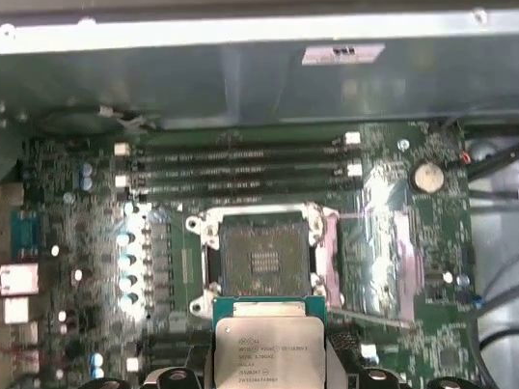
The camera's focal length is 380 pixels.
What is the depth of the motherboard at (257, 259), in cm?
24.7
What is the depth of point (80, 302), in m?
0.254
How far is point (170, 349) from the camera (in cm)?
25.3
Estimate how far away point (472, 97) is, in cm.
22.0
